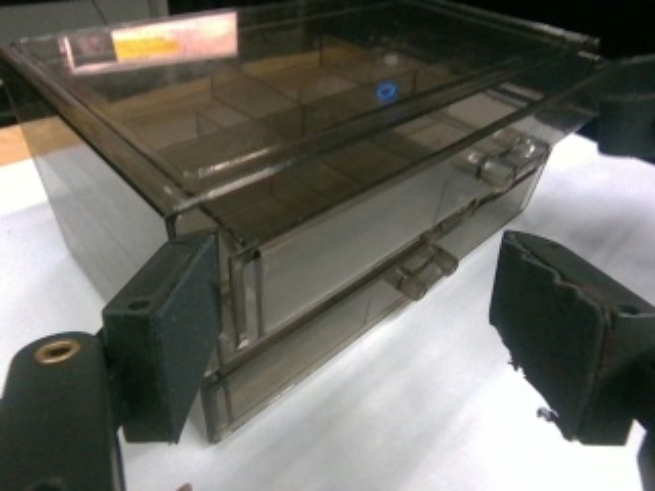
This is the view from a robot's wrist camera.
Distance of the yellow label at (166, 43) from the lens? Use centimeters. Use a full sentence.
The distance between the lens and the yellow label at (166, 43) is 19.0 cm.
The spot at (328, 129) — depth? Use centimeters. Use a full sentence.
The spot at (328, 129) is at a depth of 12.5 cm.
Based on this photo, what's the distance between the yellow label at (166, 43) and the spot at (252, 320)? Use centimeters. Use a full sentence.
The distance from the yellow label at (166, 43) to the spot at (252, 320) is 14.8 cm.
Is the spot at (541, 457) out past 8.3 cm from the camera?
Yes.
